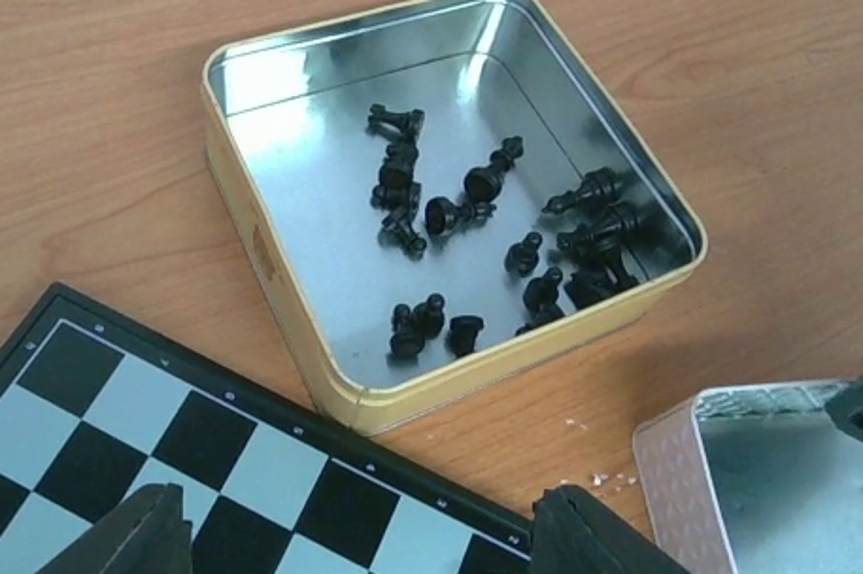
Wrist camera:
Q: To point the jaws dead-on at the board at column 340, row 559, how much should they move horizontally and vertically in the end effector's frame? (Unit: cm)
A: 0.8 cm left, 14.9 cm down.
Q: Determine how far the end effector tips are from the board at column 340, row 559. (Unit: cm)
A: ~20.2 cm.
